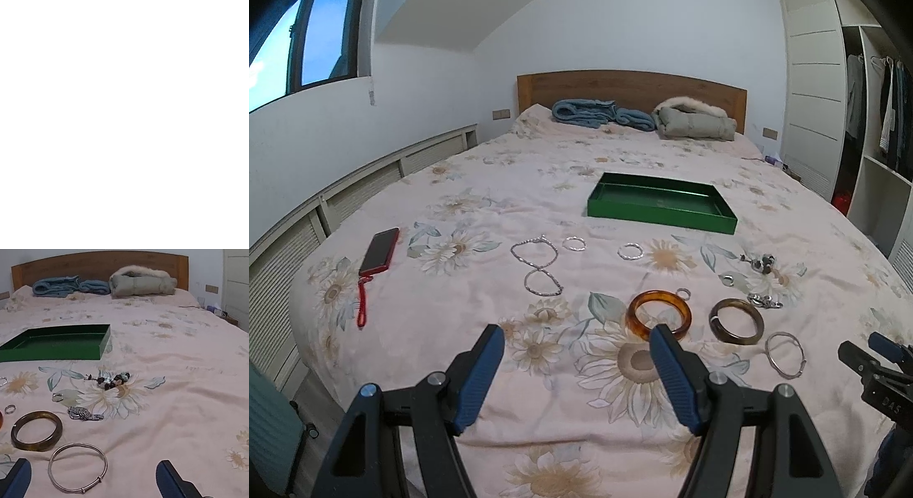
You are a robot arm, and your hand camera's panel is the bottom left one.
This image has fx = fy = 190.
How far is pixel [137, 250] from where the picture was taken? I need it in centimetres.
168.3 centimetres
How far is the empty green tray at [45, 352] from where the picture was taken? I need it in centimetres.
43.1 centimetres
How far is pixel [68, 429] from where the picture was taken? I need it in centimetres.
24.6 centimetres
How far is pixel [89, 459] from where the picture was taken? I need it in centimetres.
20.8 centimetres
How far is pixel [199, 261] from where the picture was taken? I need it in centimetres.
176.0 centimetres
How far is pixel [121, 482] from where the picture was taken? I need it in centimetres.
18.3 centimetres
